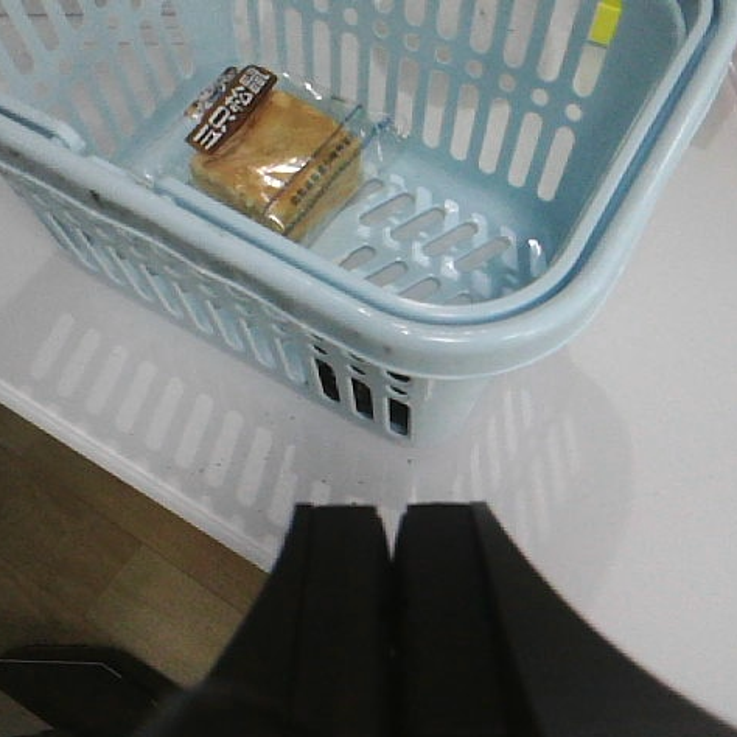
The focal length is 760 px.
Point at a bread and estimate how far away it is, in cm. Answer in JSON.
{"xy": [286, 170], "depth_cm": 42.3}
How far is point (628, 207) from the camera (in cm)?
24.5
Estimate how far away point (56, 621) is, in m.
1.110
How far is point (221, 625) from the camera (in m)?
1.111
